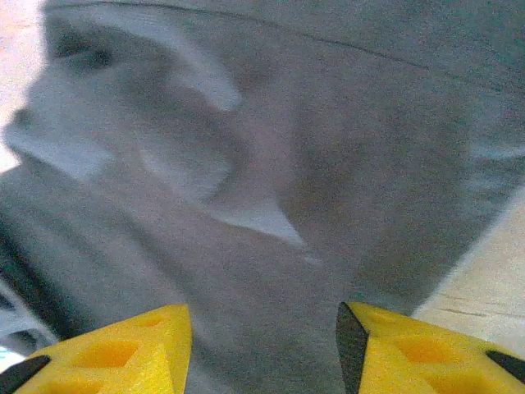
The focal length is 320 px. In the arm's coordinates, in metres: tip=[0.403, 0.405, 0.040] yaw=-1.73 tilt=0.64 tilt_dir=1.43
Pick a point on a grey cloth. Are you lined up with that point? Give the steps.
Grey cloth: pixel (257, 163)
Going straight down, the gripper lands at: (303, 277)
Error right in the image ≈ -0.017 m
Error up in the image ≈ 0.037 m
Image right, in the arm's axes = (cos(yaw), sin(yaw)) = (cos(-1.73), sin(-1.73)) = (-0.159, -0.987)
Image up, in the arm's axes = (-sin(yaw), cos(yaw)) = (0.987, -0.159)
Move = error right × image right + error up × image up = -0.017 × (-0.159, -0.987) + 0.037 × (0.987, -0.159) = (0.039, 0.011) m
Target = tip + move = (0.403, 0.405) + (0.039, 0.011) = (0.442, 0.416) m
Distance to move = √(0.039² + 0.011²) = 0.041 m
Lined up (within 0.02 m)? 0.041 ≥ 0.02, so no
